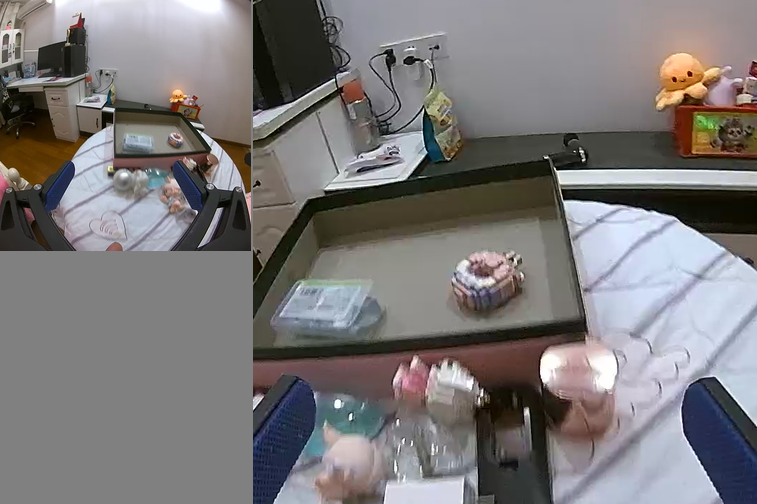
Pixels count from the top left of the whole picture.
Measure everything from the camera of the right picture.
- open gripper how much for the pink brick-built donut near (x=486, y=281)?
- 58 millimeters
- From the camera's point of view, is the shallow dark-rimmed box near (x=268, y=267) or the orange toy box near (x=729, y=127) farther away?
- The orange toy box
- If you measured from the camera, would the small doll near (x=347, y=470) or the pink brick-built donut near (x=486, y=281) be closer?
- The small doll
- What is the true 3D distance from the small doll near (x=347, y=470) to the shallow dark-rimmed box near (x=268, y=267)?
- 230 millimeters
